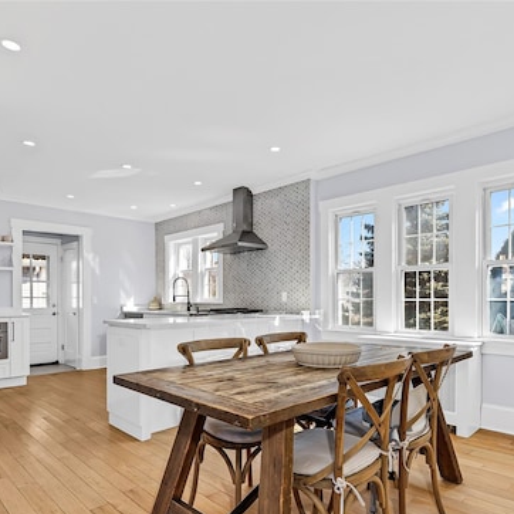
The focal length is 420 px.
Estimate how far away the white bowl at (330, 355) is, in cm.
212.9
